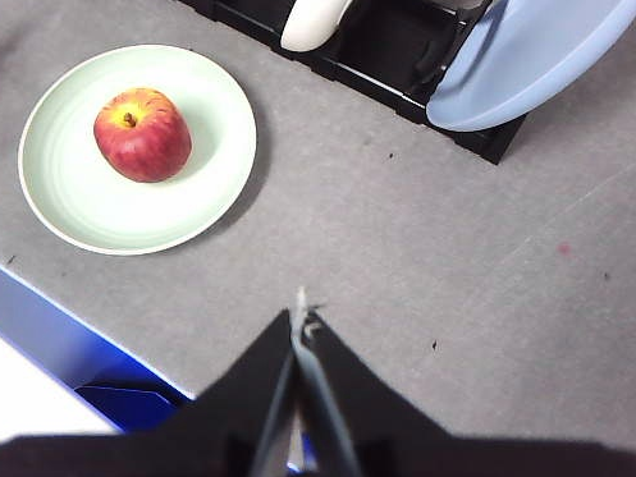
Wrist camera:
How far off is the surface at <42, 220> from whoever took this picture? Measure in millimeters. about 455 millimeters
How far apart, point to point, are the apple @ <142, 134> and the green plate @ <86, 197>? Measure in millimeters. about 90 millimeters
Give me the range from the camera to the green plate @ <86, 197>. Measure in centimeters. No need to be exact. about 48 centimeters
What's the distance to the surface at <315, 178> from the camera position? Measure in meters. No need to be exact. about 0.50 meters
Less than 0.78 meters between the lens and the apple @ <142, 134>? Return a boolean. true
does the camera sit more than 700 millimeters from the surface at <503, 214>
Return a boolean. false
